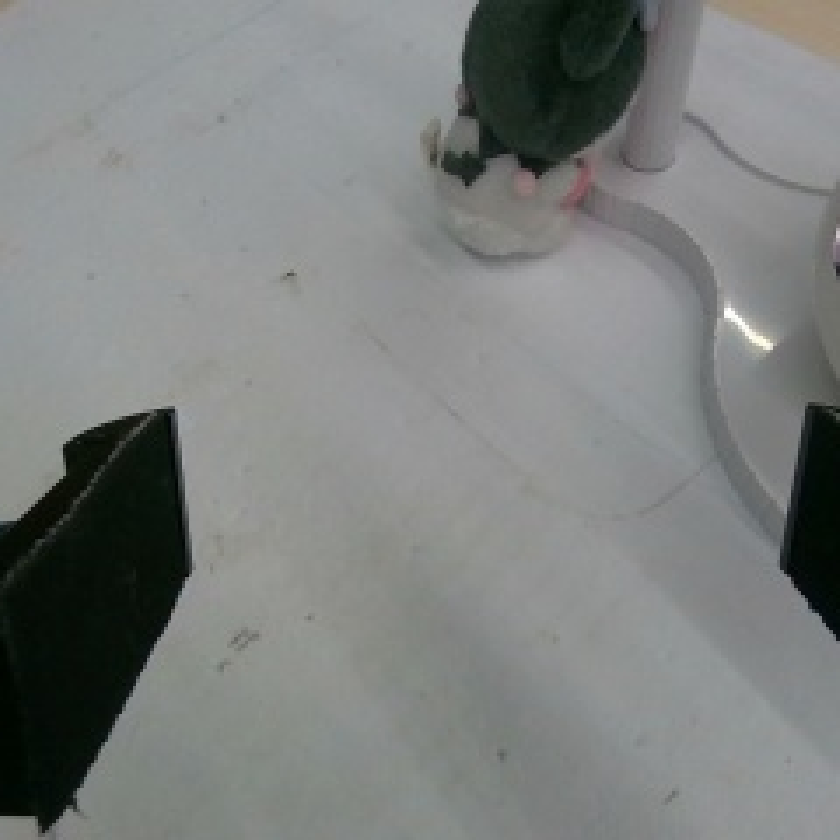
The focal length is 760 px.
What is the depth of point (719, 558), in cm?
22.5
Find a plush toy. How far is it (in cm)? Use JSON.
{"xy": [551, 50], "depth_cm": 21.8}
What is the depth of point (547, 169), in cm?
25.9
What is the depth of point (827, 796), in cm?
19.1
